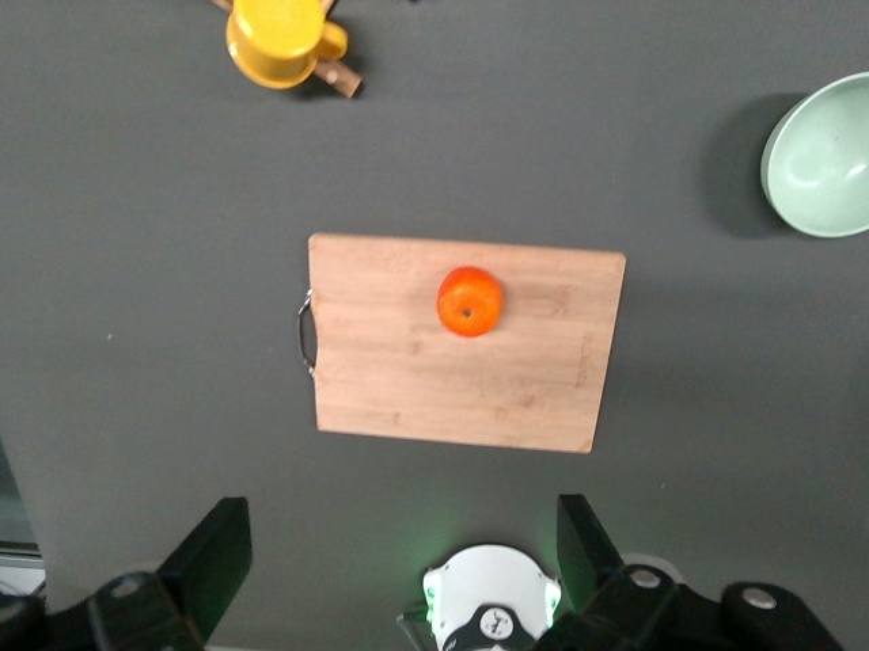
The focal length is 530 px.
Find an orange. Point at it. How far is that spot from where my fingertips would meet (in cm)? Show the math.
Where the fingertips would meet: at (405, 530), depth ≈ 16.4 cm
Orange: at (469, 294), depth ≈ 50.6 cm
Forward = object depth − fingertip depth = 50.6 − 16.4 = 34.2 cm
Right of the fingertips ≈ 4.0 cm
Down from the fingertips ≈ -9.7 cm
Total distance = √(forward² + right² + down²) = √(34.2² + 4.0² + (-9.7)²) = 35.8 cm
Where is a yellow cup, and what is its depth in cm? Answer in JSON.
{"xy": [276, 37], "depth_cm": 40.3}
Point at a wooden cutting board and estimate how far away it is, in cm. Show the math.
Position in the image: (520, 385)
Edges: (317, 332), (608, 353)
Size in pixels = √((608 − 317)² + (353 − 332)²) = 292 px
True size ≈ 32.3 cm
Depth = focal length × true size ÷ size in pixels = 530 × 32.3 ÷ 292 = 58.6 cm
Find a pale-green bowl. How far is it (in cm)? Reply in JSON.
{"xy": [816, 155], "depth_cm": 49.3}
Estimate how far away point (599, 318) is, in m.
0.559
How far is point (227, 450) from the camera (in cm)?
67.5
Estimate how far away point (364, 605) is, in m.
0.758
